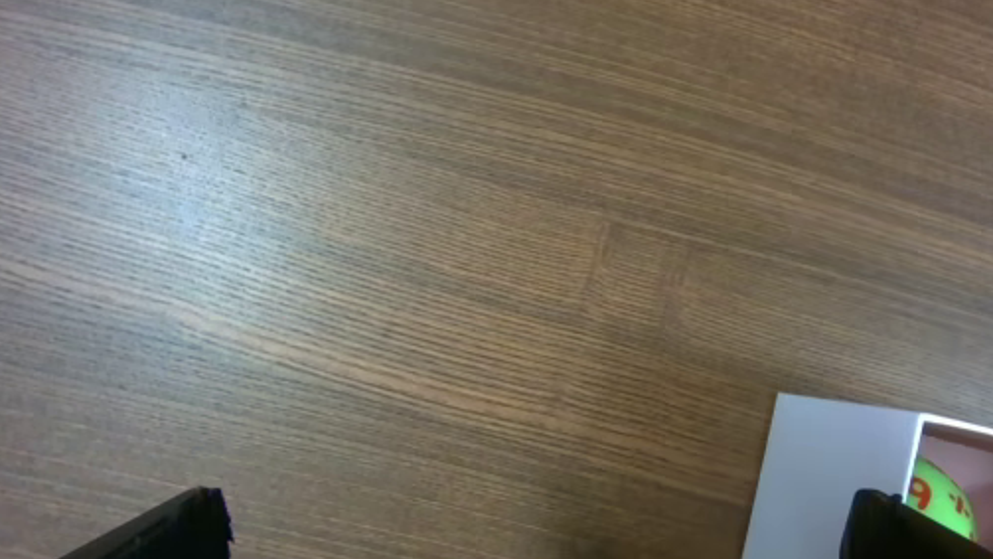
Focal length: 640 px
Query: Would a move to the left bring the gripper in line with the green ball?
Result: no
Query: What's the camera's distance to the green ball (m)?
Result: 0.221 m
